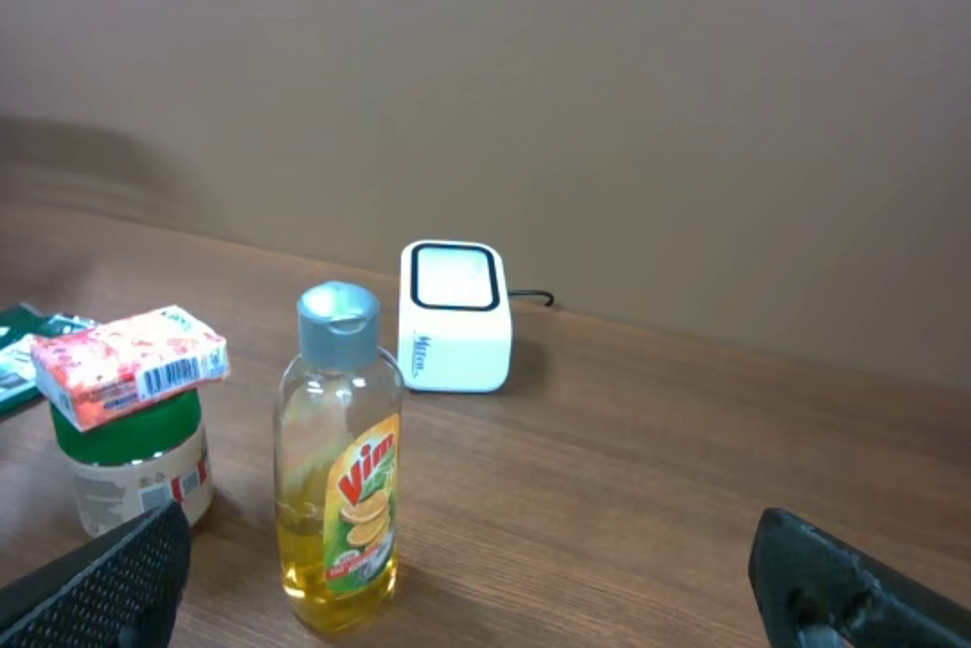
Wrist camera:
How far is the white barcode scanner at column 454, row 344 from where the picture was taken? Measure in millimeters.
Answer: 454 mm.
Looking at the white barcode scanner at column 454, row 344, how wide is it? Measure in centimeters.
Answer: Looks like 8.6 cm.
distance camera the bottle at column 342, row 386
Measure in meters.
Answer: The bottle at column 342, row 386 sits about 0.227 m away.
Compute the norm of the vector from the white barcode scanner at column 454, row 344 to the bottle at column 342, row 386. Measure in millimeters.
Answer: Just about 229 mm.
